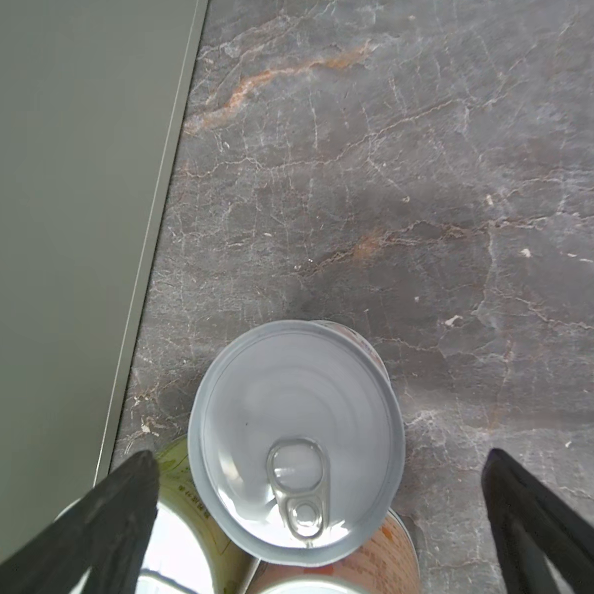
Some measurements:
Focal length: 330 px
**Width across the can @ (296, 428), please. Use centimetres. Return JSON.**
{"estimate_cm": 7.5}

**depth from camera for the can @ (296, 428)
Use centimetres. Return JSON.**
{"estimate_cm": 11.6}

